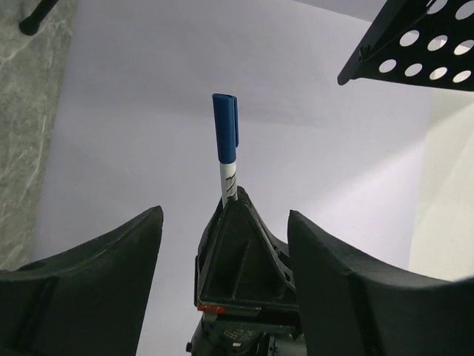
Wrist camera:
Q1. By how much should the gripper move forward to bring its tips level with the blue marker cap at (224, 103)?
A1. ~47 mm

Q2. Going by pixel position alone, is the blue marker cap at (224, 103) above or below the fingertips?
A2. above

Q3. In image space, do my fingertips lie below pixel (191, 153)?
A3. yes

